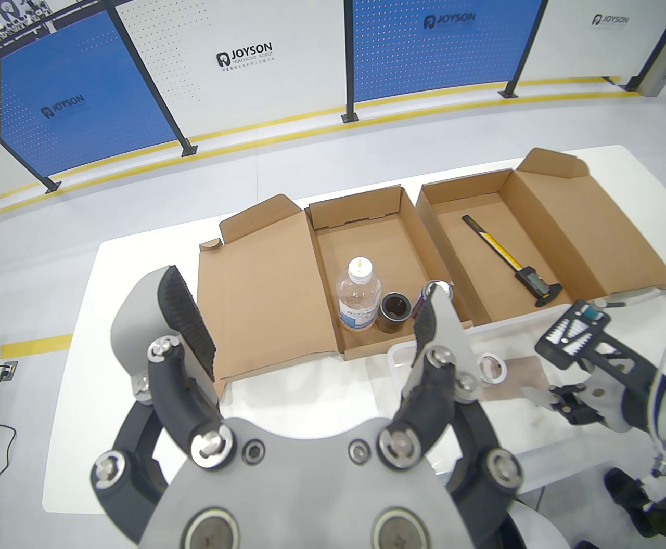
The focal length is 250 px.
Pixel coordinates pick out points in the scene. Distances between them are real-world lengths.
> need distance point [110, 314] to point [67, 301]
1.55 m.
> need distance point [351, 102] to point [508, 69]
1.45 m.
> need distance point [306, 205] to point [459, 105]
2.49 m.
